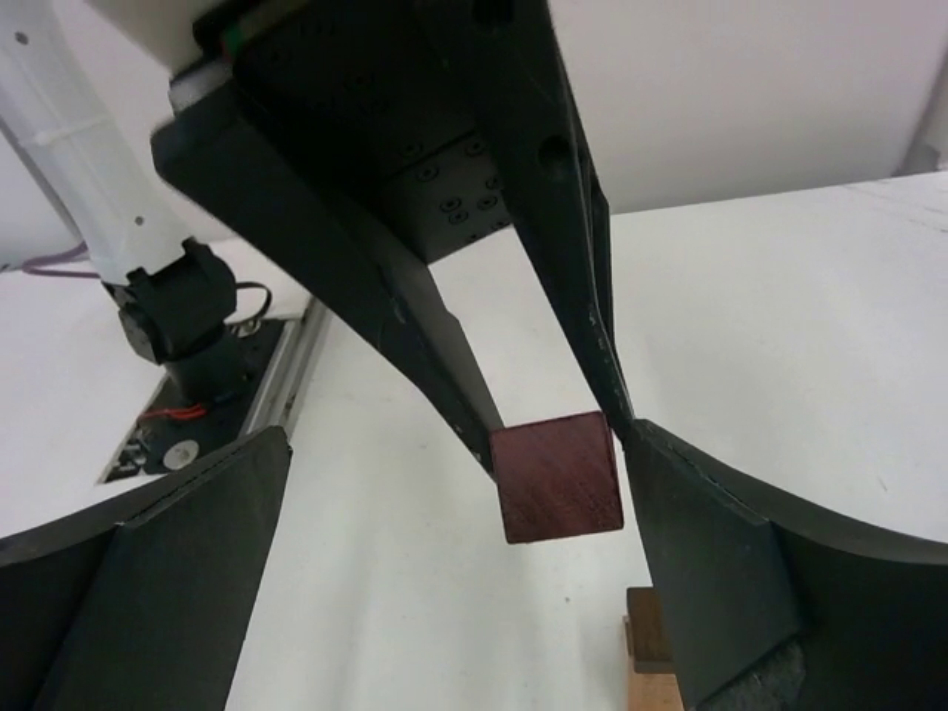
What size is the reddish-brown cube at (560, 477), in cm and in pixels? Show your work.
Physical size ~ 3.0 cm
Endpoints: (498, 487), (615, 469)
Size in pixels = sqrt((615 - 498)**2 + (487 - 469)**2) = 118 px
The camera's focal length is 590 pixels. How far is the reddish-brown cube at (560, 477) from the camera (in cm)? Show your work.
Depth = focal length * physical size / size in pixels = 590 * 3.0 / 118 = 15.0 cm
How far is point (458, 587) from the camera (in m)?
0.365
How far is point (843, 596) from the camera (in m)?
0.060
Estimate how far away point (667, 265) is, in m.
0.586
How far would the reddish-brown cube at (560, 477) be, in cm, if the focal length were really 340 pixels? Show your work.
Depth = focal length * physical size / size in pixels = 340 * 3.0 / 118 = 8.6 cm
